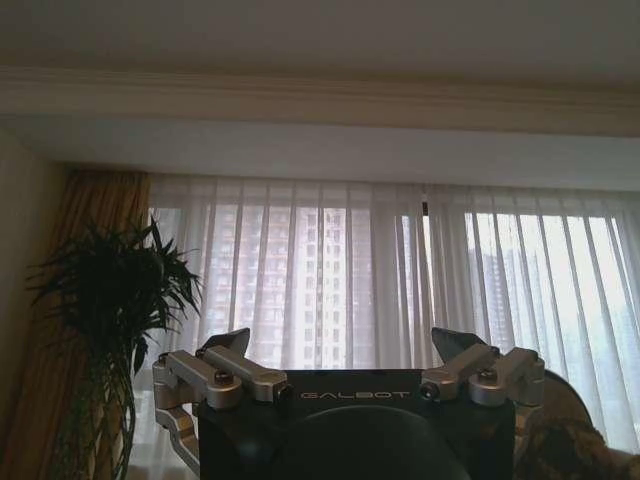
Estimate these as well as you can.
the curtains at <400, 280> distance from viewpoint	2.69 metres
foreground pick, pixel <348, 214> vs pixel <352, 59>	Pixel <352, 59>
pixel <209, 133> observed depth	2.12 metres
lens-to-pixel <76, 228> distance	2.50 metres
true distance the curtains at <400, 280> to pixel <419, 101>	1.18 metres
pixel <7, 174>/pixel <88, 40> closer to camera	Pixel <88, 40>
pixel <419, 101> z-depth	2.05 metres
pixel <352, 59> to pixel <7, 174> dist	1.93 metres
